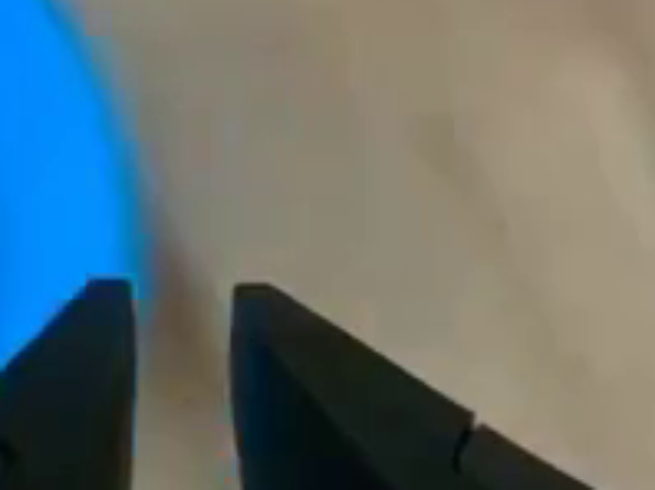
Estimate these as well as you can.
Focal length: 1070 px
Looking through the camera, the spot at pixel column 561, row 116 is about 22.0 cm away.
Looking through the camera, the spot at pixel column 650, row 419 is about 22.5 cm away.
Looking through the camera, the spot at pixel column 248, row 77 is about 20.4 cm away.
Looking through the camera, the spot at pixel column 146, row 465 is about 19.9 cm away.
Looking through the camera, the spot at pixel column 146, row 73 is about 19.9 cm away.
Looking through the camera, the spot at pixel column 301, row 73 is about 20.7 cm away.
